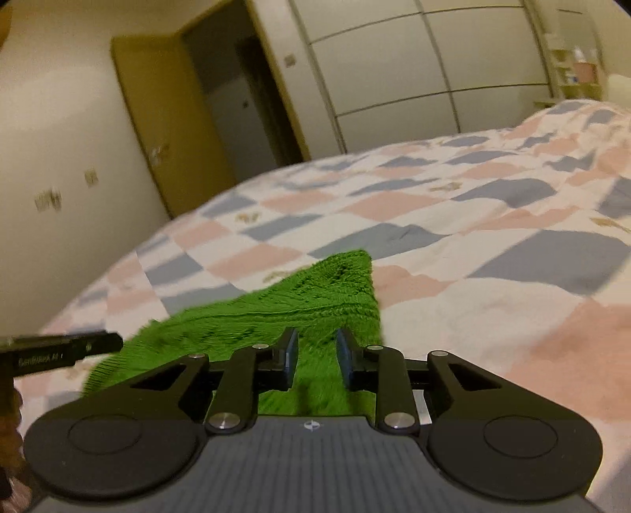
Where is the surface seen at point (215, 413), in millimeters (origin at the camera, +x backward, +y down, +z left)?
(-58, 33, 22)

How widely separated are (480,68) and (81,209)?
2775 mm

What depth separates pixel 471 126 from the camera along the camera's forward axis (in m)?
1.70

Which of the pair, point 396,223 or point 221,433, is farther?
point 396,223

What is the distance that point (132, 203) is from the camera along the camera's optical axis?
1717 mm

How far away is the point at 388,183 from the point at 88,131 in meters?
1.94

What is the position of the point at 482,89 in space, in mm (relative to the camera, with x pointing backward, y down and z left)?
(-1530, -1237, -1164)

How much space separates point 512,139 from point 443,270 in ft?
2.56

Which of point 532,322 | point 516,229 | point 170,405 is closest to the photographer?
point 170,405

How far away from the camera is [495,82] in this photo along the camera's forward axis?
1459 mm

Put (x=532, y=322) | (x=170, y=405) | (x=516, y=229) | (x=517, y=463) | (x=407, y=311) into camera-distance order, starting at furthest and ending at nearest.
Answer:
(x=516, y=229) → (x=407, y=311) → (x=532, y=322) → (x=170, y=405) → (x=517, y=463)

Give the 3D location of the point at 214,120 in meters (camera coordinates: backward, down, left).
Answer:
(-3.377, -1.938, 1.321)

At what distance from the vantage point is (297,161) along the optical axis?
3527 mm

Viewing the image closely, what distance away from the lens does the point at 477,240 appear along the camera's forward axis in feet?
1.09

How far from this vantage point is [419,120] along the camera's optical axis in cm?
181.2

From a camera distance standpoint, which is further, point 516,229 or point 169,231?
point 169,231

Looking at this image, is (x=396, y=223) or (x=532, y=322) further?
(x=396, y=223)

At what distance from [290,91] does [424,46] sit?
1070mm

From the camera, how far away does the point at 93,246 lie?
144.1cm

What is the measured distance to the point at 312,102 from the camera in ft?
6.48

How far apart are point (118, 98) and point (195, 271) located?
1976 millimetres

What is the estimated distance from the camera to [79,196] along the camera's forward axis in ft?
4.39

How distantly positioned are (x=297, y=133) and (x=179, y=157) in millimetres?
943
